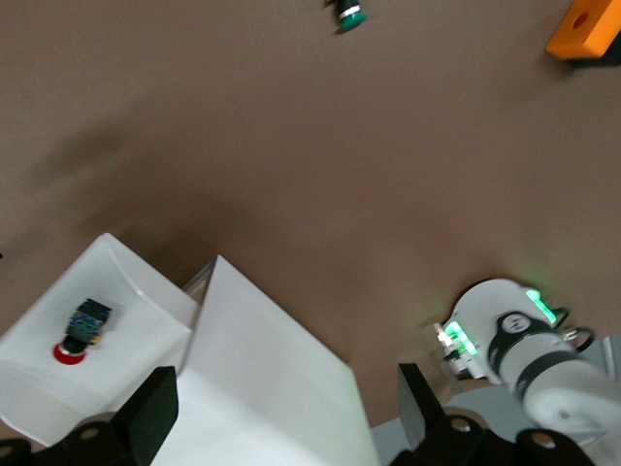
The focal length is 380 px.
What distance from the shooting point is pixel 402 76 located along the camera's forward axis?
542 millimetres

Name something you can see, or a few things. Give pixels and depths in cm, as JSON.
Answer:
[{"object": "green button", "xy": [346, 15], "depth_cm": 48.3}, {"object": "drawer", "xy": [136, 282], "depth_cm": 42.1}, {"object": "cabinet", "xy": [273, 389], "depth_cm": 46.2}, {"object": "block", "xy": [585, 29], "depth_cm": 48.3}]

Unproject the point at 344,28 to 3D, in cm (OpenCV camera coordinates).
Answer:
(4.4, -28.2, 51.1)

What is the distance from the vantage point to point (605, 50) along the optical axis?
482 mm

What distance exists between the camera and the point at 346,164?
0.586 metres

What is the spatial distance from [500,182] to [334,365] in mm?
432

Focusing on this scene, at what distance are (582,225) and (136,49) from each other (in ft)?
2.545

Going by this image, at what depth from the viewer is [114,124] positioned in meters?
0.533

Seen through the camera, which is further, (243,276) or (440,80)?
(243,276)

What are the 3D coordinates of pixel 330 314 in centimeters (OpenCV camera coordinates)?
(3.3, 14.6, 69.2)

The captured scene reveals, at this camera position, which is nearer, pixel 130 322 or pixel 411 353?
pixel 130 322

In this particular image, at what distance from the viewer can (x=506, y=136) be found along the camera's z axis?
1.939ft

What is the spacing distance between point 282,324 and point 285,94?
0.363 meters

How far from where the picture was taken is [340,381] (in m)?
0.661

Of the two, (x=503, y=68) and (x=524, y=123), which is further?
(x=524, y=123)

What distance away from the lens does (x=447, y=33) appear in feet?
1.723

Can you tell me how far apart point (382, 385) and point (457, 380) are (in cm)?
15.0

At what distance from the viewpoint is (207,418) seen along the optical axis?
0.382m
